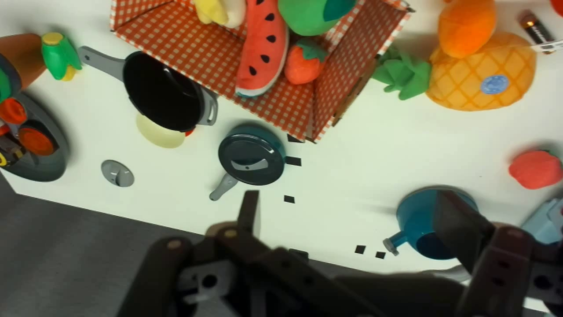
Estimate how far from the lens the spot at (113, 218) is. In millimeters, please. Around 1340 mm.
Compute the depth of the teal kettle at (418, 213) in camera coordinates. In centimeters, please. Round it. Its depth is about 51 cm.
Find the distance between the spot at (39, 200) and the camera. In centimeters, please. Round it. 133 cm or so.
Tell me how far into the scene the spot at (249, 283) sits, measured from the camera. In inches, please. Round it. It's 4 in away.
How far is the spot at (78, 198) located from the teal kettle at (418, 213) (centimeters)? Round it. Straight line: 79 cm.
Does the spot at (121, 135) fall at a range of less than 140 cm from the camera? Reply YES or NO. YES
